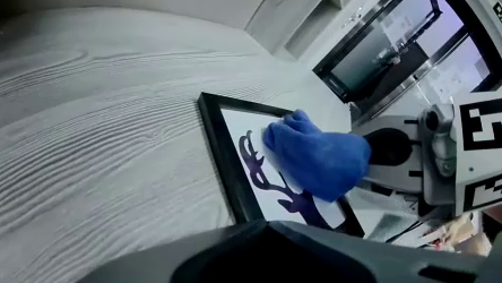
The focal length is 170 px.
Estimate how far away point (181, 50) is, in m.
0.201
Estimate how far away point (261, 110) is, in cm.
20.8
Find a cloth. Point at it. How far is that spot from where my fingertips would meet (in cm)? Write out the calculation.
Where the fingertips would meet: pixel (279, 219), depth ≈ 11.0 cm
Cloth: pixel (313, 152), depth ≈ 15.1 cm
Ahead = object depth - fingertip depth = 15.1 - 11.0 = 4.1 cm
Right of the fingertips ≈ 3.4 cm
Down from the fingertips ≈ -4.4 cm
Distance = sqrt(ahead^2 + right^2 + down^2) = sqrt(4.1^2 + 3.4^2 + (-4.4)^2) = 6.9 cm
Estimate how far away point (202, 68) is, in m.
0.206
